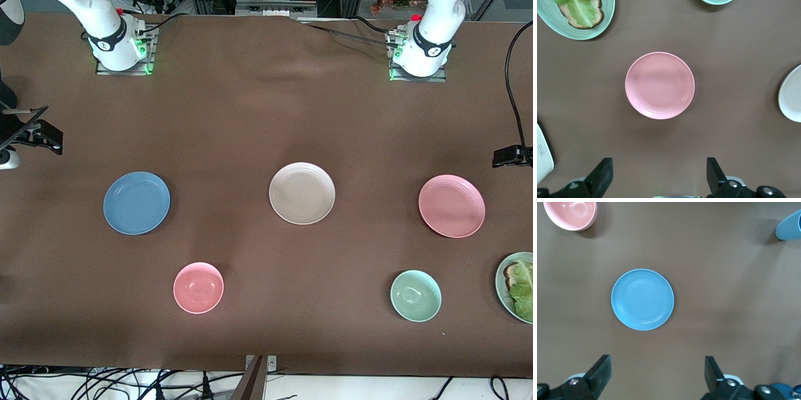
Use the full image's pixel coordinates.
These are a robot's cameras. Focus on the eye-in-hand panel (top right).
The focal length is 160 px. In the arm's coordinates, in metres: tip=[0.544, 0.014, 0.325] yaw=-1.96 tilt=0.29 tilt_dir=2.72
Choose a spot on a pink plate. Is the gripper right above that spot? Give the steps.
Pink plate: pixel (659, 85)
Where the gripper would land: (667, 80)
Gap right in the image ≈ -0.023 m
Gap up in the image ≈ -0.015 m
Image right, in the arm's axes = (cos(yaw), sin(yaw)) = (cos(-1.96), sin(-1.96)) = (-0.379, -0.925)
Image up, in the arm's axes = (-sin(yaw), cos(yaw)) = (0.925, -0.379)
Move = gap right * image right + gap up * image up = -0.023 * (-0.379, -0.925) + (-0.015) * (0.925, -0.379) = (-0.005, 0.027) m
New position = tip + move = (0.544, 0.014) + (-0.005, 0.027) = (0.539, 0.041) m
Distance to move = sqrt((-0.005)^2 + 0.027^2) = 0.027 m
Lined up (within 0.02 m)? 0.027 >= 0.02, so no
